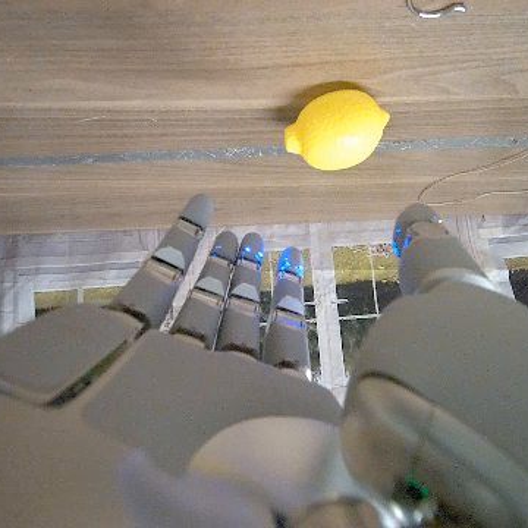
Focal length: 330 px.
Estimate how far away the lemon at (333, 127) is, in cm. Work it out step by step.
Real size: about 6.6 cm
Edge pixels: (307, 105), (369, 157)
Size in the image = sqrt((369 - 307)^2 + (157 - 105)^2) = 81 px
Distance = focal length * real size / size in the image = 330 * 6.6 / 81 = 26.9 cm
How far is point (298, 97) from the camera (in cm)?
28.5
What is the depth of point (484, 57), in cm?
25.4
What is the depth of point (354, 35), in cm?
22.8
